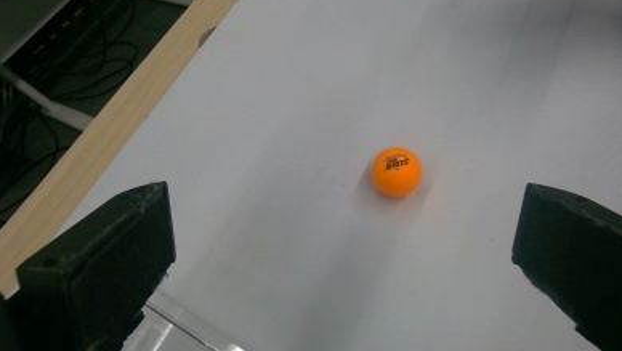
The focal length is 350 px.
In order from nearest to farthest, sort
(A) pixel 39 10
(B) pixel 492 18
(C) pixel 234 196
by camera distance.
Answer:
(C) pixel 234 196 → (B) pixel 492 18 → (A) pixel 39 10

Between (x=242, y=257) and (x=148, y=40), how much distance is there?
1659mm

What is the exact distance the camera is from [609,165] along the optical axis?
0.898ft

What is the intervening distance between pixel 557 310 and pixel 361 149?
0.19 meters

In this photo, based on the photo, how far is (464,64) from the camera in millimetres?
345

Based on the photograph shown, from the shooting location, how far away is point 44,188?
16.15 inches

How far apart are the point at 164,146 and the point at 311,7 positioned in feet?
0.80

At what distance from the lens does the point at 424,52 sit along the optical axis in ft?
1.19

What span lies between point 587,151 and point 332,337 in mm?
255

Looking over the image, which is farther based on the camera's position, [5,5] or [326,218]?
[5,5]

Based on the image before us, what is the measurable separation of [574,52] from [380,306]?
300mm

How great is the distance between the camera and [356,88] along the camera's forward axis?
35.8cm

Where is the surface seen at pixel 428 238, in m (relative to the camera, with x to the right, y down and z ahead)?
(0.094, 0.050, 0.278)

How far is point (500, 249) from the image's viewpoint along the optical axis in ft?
0.86

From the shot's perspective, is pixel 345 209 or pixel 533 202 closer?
pixel 533 202

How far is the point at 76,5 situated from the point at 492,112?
6.952 ft

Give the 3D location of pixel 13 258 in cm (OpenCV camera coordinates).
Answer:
(-30.3, 8.5, 35.5)

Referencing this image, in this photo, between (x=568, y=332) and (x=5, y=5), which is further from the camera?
(x=5, y=5)

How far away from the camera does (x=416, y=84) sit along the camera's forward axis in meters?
0.35

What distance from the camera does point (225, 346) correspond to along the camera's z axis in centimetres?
27.1

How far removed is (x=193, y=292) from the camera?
11.69 inches

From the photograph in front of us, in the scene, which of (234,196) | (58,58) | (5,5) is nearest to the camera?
(234,196)

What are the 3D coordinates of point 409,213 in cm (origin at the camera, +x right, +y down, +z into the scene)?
(8.2, 3.2, 29.0)
